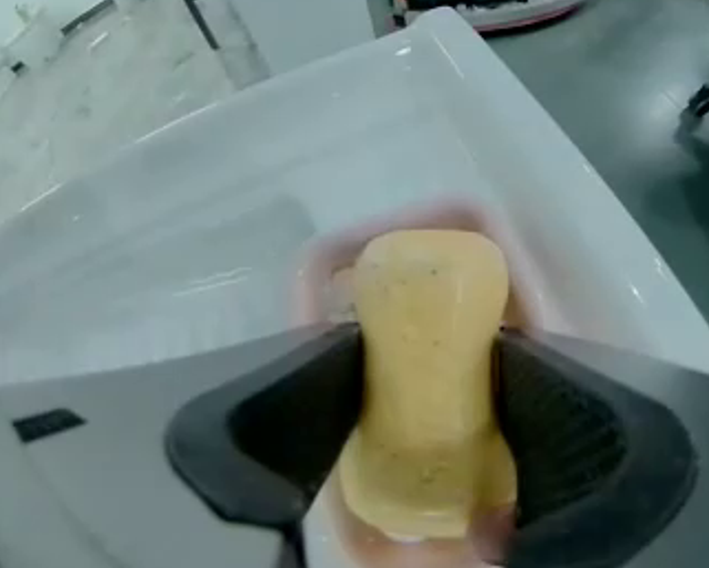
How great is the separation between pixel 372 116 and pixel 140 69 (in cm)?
246.3

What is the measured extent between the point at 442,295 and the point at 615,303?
67 mm

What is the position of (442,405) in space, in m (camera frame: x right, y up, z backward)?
(0.024, -0.036, -0.098)

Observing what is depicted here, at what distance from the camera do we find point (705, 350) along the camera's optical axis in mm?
87

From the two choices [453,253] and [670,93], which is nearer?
[453,253]

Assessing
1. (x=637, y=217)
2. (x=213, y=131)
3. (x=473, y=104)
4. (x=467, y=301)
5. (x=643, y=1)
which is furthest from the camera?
(x=643, y=1)

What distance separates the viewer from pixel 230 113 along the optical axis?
0.169 m

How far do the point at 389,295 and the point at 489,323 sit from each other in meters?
0.031

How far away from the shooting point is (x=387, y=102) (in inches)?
6.13

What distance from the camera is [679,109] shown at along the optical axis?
0.517 meters

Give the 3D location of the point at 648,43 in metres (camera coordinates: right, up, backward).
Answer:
(0.878, 0.674, -0.572)

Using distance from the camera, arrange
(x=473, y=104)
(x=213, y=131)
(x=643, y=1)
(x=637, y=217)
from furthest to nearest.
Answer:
(x=643, y=1) → (x=637, y=217) → (x=213, y=131) → (x=473, y=104)

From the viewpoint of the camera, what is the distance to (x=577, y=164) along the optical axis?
112 millimetres

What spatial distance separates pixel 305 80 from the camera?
0.161 metres

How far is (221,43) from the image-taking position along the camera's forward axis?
5.209 ft

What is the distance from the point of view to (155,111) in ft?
5.033

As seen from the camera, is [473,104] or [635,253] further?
[473,104]

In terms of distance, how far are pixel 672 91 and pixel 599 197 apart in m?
0.957

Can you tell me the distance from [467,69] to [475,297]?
11.6cm

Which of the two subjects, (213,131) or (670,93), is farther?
(670,93)

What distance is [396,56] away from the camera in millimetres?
154

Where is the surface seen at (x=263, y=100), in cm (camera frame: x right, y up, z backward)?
(-5.4, 9.6, -16.6)
